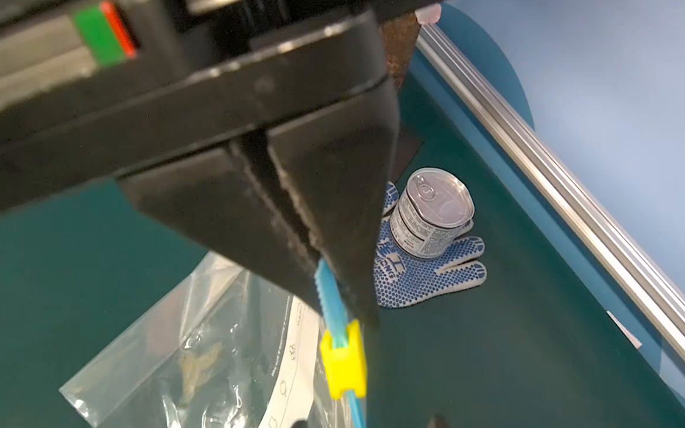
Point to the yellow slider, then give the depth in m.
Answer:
(343, 368), 0.092 m

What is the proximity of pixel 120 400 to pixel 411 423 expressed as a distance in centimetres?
23.4

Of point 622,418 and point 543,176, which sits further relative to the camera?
point 543,176

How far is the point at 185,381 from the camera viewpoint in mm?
320

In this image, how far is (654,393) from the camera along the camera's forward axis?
16.11 inches

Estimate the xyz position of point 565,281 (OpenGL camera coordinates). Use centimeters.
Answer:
(28.1, -8.0, -47.7)

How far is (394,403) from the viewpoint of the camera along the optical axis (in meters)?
0.344

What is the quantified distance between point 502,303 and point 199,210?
0.433 meters

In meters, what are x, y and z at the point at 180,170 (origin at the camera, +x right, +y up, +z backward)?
(-0.025, 0.006, -0.062)

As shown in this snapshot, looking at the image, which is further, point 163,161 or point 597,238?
point 597,238

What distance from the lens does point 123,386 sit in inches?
12.14

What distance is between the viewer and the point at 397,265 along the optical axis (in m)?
0.427

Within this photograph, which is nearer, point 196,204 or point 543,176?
point 196,204

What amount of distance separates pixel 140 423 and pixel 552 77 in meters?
0.537

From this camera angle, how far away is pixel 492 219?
0.511m

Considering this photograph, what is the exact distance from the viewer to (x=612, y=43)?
1.338ft

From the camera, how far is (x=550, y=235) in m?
0.508

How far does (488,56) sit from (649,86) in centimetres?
21.0
